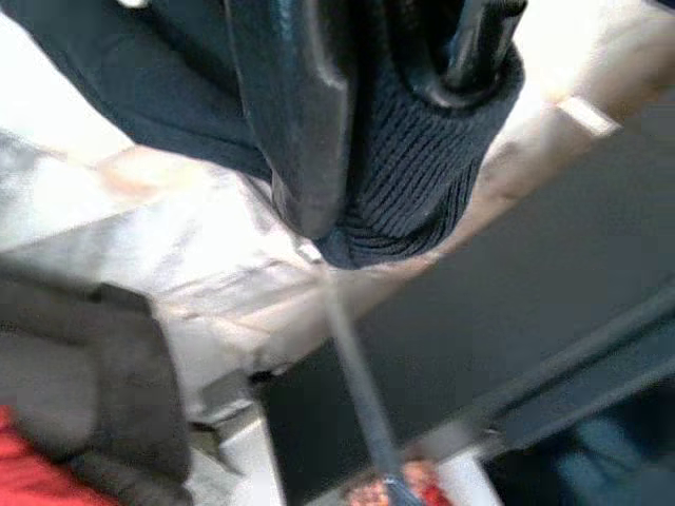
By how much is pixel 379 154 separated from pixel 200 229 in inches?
36.19

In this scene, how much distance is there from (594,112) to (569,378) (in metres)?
0.60

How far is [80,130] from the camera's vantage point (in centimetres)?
71.1

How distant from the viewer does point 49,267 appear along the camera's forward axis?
2.841ft

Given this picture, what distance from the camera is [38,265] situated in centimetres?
85.6

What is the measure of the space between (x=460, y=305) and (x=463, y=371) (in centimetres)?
13.6

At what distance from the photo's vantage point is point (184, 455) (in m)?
0.82

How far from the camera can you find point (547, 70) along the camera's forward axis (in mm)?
938

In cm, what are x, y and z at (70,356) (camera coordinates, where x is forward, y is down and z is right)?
(75.8, 17.9, -48.3)

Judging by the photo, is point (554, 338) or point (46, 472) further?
point (554, 338)

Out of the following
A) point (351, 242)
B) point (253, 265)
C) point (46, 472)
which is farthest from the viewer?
point (253, 265)

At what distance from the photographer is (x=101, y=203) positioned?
2.666 feet

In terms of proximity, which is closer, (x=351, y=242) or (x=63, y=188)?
(x=351, y=242)

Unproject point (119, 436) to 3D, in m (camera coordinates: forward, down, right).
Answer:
(0.754, 0.323, -0.392)

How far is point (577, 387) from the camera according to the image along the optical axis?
0.86 metres

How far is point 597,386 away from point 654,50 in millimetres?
804

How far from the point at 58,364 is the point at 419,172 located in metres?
0.87

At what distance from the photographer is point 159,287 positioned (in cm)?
101.0

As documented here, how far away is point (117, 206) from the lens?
82.4cm

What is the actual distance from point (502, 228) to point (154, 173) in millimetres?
713

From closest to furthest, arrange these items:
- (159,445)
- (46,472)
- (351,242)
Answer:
(351,242)
(46,472)
(159,445)

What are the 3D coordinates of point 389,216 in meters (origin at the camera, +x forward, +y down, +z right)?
(0.070, -0.007, 0.009)
